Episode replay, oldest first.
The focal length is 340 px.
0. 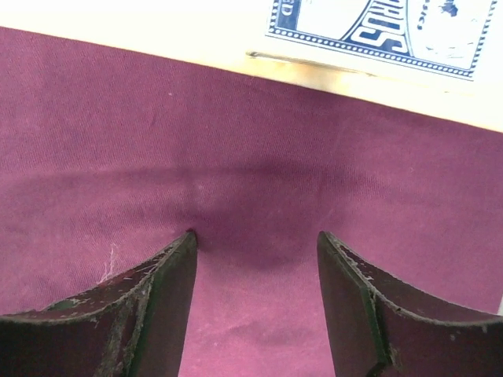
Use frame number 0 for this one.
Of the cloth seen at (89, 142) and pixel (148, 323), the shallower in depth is pixel (148, 323).
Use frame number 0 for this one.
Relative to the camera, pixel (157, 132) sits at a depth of 13.8 cm.
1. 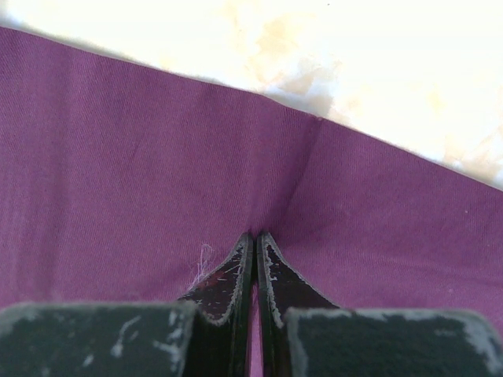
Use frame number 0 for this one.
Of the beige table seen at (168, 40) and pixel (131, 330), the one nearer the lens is pixel (131, 330).
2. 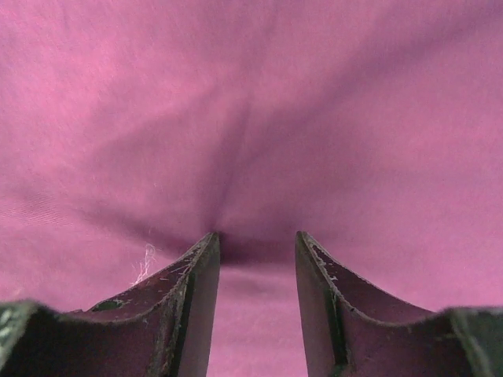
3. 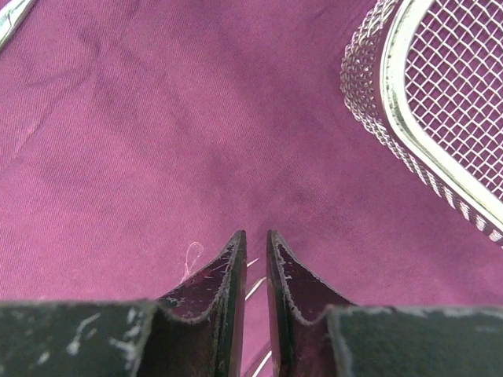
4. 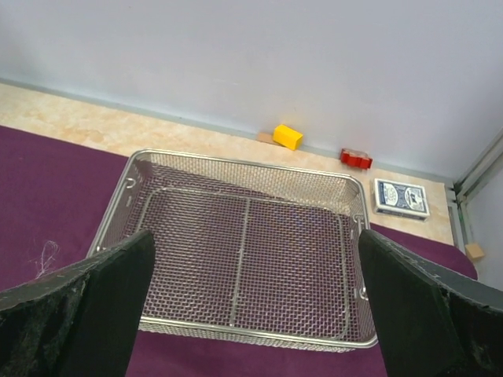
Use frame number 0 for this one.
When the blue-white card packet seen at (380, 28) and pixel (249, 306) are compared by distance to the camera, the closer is the blue-white card packet seen at (380, 28).
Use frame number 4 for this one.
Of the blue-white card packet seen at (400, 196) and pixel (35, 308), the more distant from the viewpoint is the blue-white card packet seen at (400, 196).
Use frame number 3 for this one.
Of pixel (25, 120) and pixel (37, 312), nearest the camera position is pixel (37, 312).
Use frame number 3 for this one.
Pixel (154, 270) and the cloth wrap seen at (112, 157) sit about 5.7 cm from each other.
